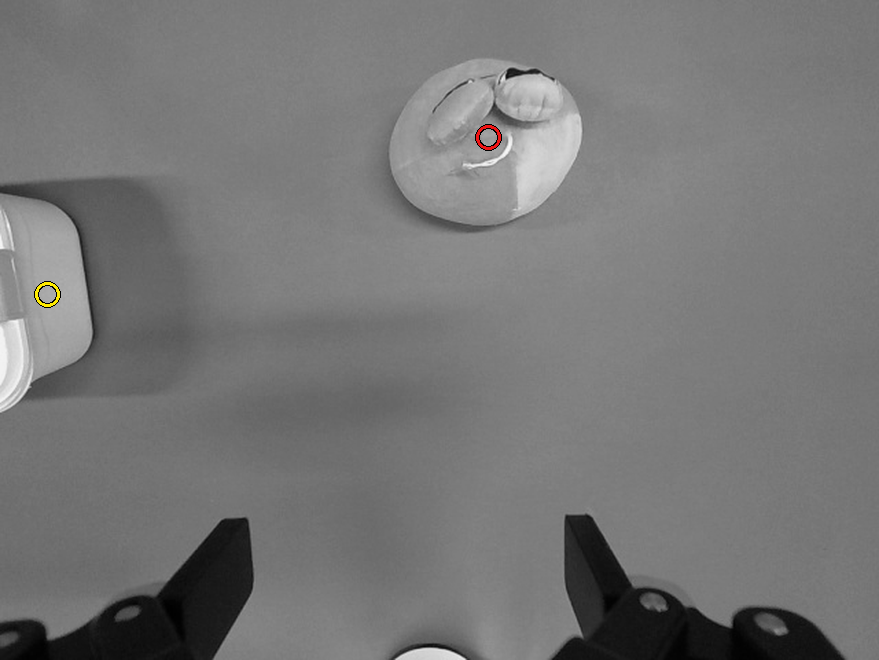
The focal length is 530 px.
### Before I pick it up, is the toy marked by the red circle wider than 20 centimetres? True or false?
false

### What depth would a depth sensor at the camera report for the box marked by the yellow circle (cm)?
56.1

